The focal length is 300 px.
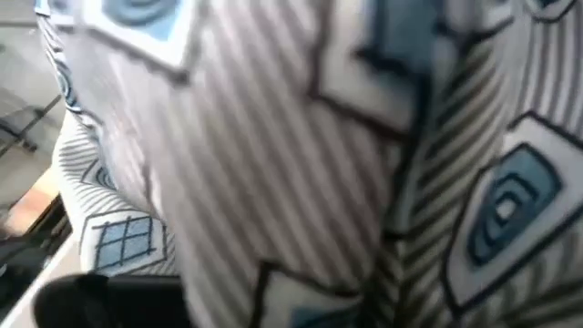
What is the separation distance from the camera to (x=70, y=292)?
4.1 cm

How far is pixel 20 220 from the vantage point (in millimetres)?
478

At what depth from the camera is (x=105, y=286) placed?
0.168 ft

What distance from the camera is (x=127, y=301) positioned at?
0.177 ft

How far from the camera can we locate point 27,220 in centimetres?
47.6

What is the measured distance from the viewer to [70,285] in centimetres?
4.2

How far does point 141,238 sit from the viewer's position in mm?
93
